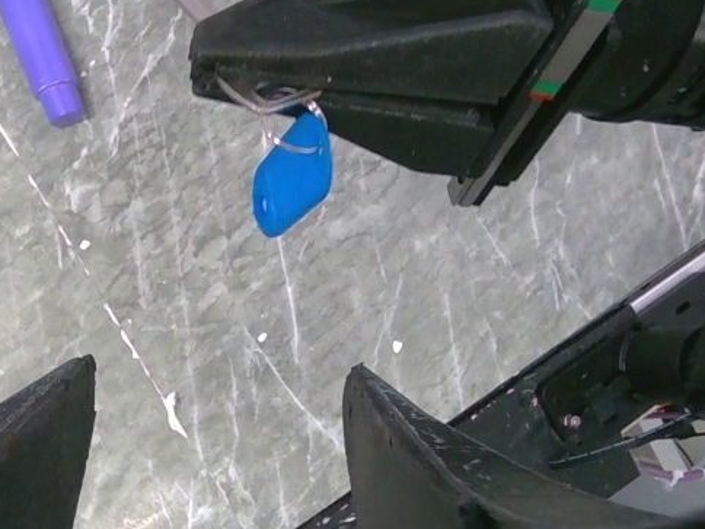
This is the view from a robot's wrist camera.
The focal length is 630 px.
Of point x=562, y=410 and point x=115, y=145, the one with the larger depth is point x=562, y=410.
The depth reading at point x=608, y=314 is 22.6 inches.
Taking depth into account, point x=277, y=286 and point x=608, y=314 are 11.5 inches apart.
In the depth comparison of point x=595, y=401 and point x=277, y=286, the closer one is point x=277, y=286.
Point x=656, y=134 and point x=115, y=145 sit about 18.2 inches from each other.
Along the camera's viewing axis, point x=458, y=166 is 7.6 inches out.
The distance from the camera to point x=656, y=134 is 23.8 inches.
